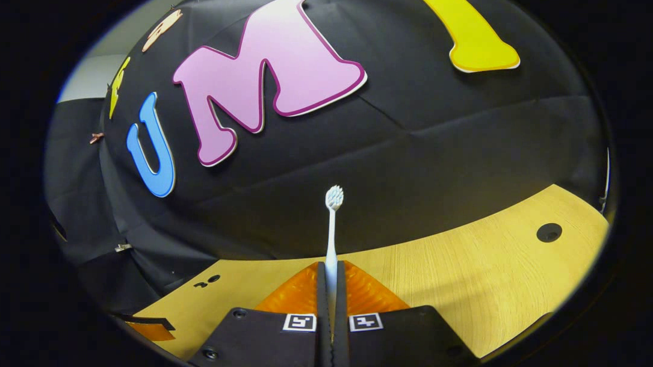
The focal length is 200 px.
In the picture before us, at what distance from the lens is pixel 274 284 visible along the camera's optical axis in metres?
0.392

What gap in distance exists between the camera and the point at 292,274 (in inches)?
16.48

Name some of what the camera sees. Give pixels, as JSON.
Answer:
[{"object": "toothbrush", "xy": [333, 229]}]

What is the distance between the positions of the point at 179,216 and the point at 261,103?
21.40 inches

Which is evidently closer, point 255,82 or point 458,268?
point 458,268

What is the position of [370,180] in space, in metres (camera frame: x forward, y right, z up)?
(0.309, 0.071, 0.006)

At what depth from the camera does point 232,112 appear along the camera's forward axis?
0.295 m

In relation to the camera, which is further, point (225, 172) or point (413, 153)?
point (225, 172)

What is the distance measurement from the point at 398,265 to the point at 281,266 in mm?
314

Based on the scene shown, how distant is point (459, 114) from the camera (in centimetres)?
22.6

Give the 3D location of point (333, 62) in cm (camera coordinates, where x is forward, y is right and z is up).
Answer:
(23.4, 0.9, 20.3)

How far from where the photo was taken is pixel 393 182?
302 millimetres

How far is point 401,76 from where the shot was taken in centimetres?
22.5

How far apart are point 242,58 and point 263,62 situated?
0.049 meters

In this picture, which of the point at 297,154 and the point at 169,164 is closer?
the point at 297,154

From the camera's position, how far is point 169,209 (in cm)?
51.2

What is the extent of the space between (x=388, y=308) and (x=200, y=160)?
430 mm

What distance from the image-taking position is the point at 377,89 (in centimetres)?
24.2
